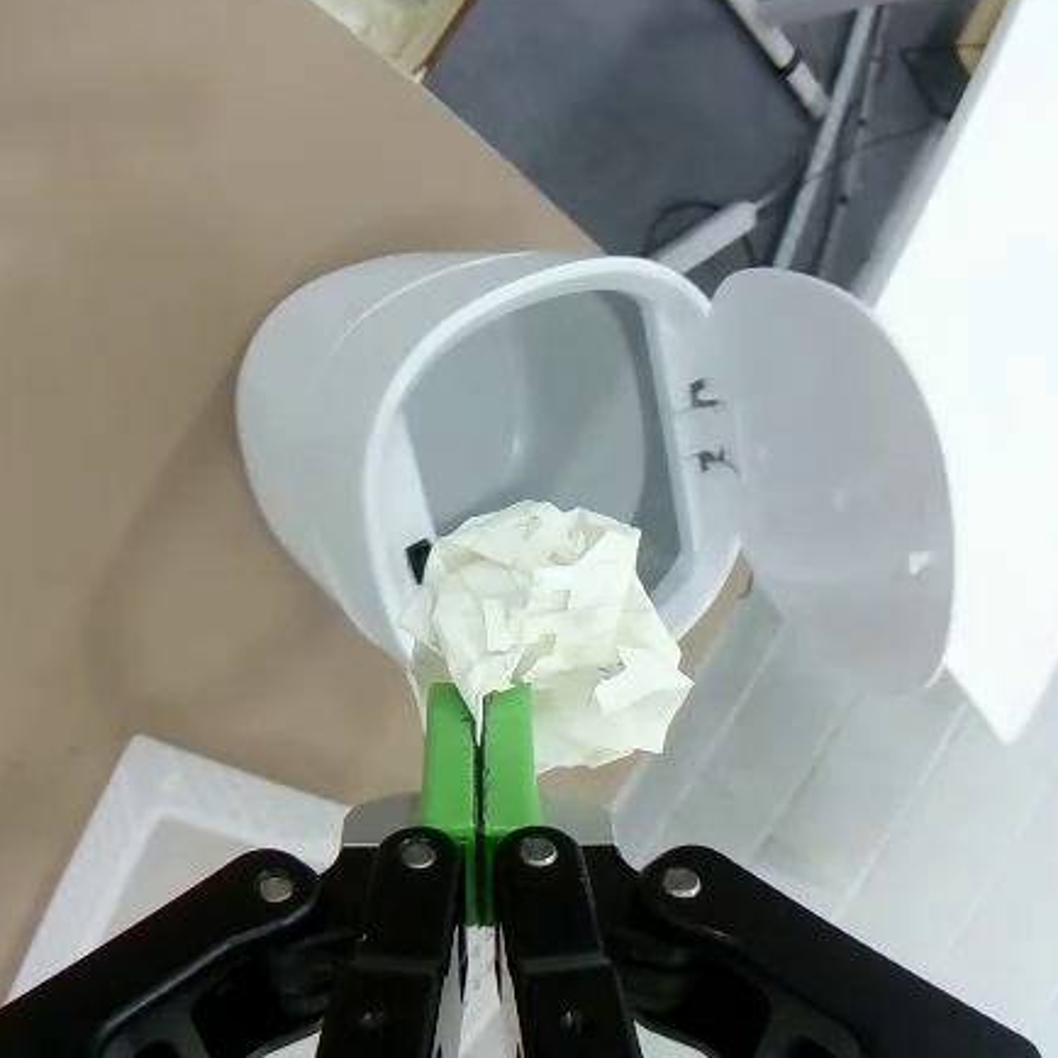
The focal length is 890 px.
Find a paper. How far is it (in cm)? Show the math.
Position in the image: (535, 600)
Edges: (497, 513), (576, 764)
Apparent span = √((576 − 497)² + (764 − 513)²) = 263 px
Real span ≈ 4.4 cm
Depth = focal length × real span ÷ apparent span = 890 × 4.4 ÷ 263 = 14.9 cm
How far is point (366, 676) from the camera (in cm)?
38.8
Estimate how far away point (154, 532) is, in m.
0.322
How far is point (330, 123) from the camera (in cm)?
31.4
